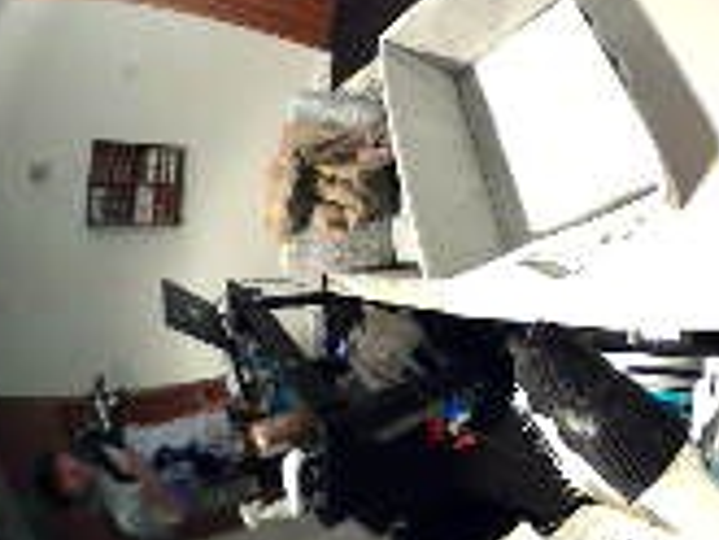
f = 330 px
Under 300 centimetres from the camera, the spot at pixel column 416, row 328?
Yes.

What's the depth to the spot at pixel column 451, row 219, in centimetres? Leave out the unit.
35.6

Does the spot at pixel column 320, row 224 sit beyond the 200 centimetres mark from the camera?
No.

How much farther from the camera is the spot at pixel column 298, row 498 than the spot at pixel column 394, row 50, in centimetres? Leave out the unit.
38.1

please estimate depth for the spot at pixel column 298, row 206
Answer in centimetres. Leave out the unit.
102.9

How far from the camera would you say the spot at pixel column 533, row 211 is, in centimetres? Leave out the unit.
36.2

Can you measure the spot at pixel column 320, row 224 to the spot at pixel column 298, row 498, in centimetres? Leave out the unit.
76.8

